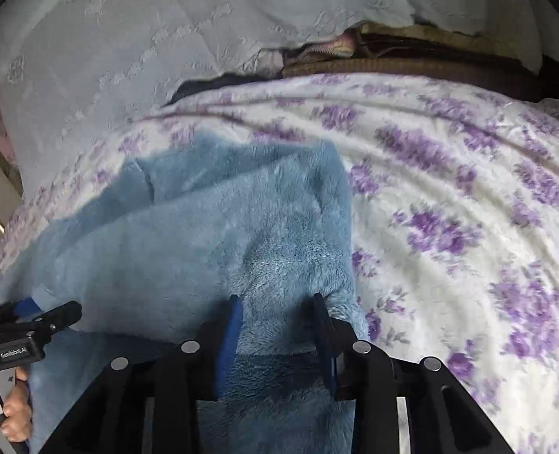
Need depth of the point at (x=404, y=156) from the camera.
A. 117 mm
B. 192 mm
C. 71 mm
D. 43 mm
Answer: B.
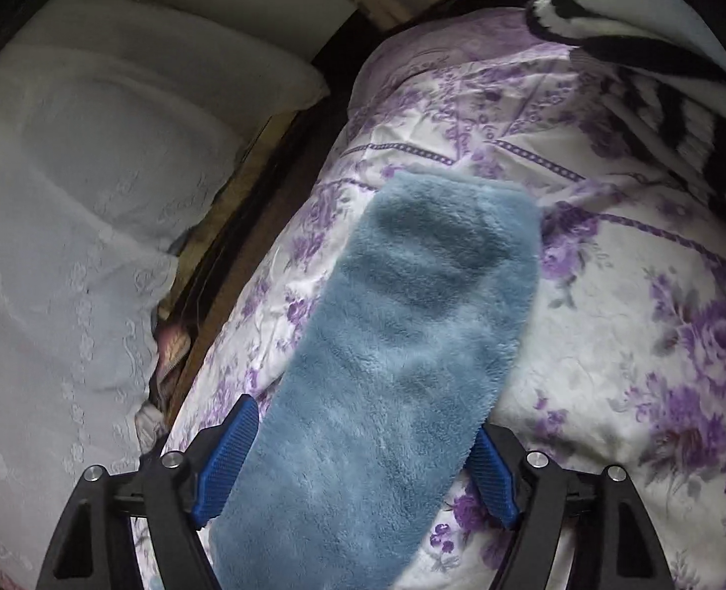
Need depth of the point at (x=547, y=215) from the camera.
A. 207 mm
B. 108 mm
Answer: B.
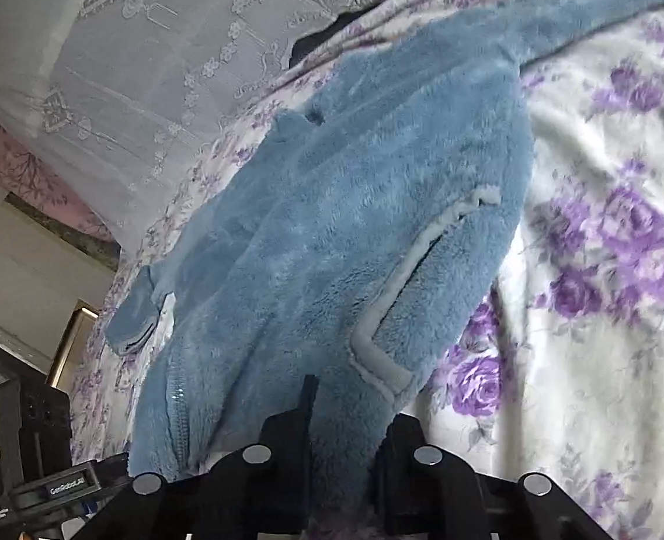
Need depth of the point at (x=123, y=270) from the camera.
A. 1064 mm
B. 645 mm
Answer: A.
